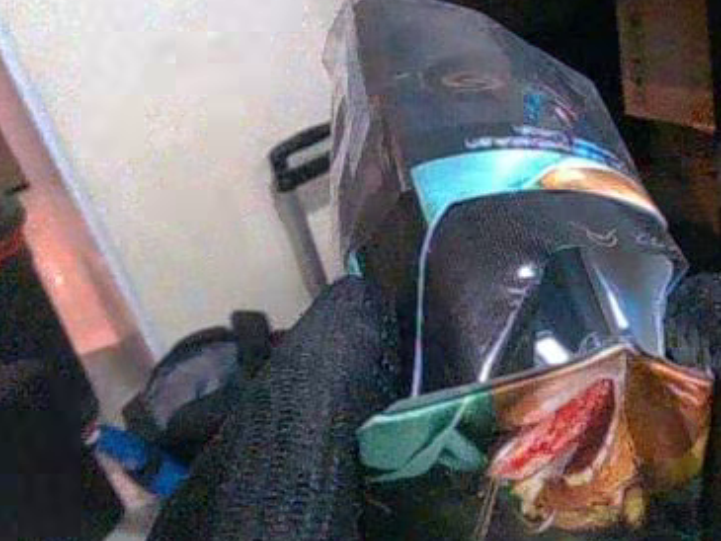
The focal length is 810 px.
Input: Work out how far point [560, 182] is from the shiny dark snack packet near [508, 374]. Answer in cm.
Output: About 2.8 cm apart.
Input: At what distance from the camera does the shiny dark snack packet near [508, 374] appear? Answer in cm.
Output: Depth: 7.3 cm.
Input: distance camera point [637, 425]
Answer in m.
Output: Around 0.072 m.
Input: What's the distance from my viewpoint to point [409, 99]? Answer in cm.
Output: It's about 11.1 cm away.
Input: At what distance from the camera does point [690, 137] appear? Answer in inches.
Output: Roughly 37.7 in from the viewpoint.
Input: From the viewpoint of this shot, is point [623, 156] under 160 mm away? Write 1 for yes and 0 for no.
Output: 1
